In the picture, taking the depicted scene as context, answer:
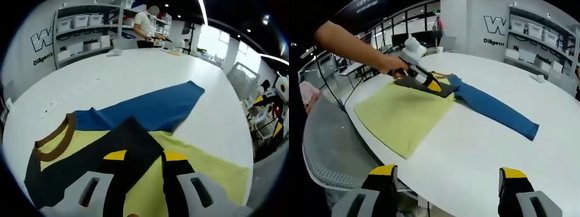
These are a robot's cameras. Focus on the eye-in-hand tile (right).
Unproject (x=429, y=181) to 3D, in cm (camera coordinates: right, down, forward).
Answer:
(-1.4, 13.5, 17.4)

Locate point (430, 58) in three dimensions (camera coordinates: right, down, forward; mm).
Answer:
(-47, -455, 936)

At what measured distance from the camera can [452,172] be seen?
0.183 m

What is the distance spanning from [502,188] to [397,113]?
331mm

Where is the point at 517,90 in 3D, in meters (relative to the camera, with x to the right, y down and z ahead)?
(0.398, -0.098, 0.428)

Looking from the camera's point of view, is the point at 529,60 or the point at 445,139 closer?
the point at 445,139

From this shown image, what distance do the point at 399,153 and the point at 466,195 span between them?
0.549 feet

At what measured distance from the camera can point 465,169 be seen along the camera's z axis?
0.186 meters

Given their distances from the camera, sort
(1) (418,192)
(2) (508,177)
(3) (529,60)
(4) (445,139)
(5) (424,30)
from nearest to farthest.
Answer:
(2) (508,177), (1) (418,192), (4) (445,139), (3) (529,60), (5) (424,30)

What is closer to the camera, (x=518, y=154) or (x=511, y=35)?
(x=518, y=154)

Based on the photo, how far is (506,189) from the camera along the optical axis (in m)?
0.053

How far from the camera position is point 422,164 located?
204 millimetres

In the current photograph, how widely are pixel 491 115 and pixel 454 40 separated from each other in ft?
7.710

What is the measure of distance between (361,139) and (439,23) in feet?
9.499

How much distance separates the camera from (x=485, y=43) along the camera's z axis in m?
2.137

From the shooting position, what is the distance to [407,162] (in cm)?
20.9

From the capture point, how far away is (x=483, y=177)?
0.541ft

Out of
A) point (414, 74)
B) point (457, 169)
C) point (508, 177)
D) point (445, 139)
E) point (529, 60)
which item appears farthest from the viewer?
point (529, 60)

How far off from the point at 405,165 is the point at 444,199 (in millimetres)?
105

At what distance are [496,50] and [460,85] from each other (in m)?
2.448

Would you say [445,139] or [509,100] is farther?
[509,100]

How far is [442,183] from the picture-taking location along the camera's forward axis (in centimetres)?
16.9

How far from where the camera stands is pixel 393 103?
1.265 feet
